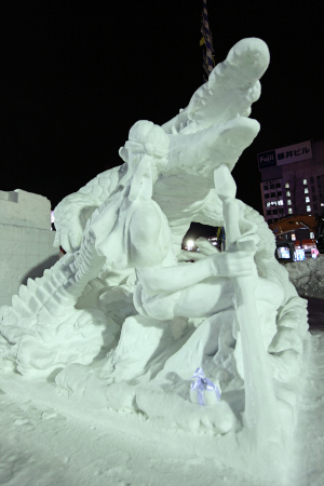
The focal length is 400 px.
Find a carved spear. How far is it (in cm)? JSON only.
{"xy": [248, 325], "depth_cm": 286.9}
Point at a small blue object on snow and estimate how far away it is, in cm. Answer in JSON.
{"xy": [203, 389], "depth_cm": 289.6}
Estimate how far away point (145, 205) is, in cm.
345.9
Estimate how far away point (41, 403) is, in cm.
390.5
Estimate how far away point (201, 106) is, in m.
3.983
